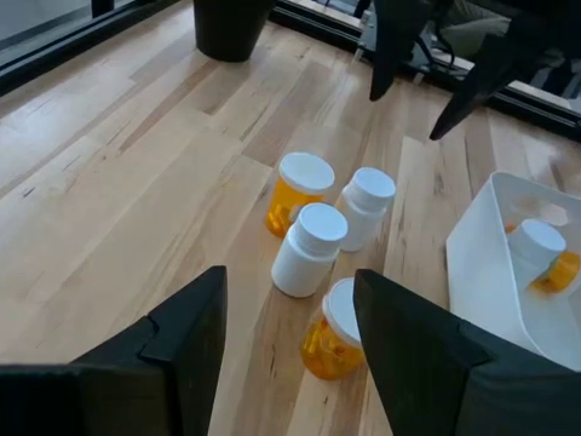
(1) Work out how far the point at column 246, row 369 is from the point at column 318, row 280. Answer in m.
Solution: Approx. 0.085m.
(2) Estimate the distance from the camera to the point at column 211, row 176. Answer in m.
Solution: Approx. 0.378m.
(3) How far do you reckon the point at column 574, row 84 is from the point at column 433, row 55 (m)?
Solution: Approx. 1.606m.
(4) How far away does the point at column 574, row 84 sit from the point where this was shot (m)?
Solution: Approx. 1.878m.
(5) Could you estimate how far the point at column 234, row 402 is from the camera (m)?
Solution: Approx. 0.241m.
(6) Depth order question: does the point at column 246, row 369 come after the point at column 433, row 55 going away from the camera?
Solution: No.
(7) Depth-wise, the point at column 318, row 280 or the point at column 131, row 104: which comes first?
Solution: The point at column 318, row 280.
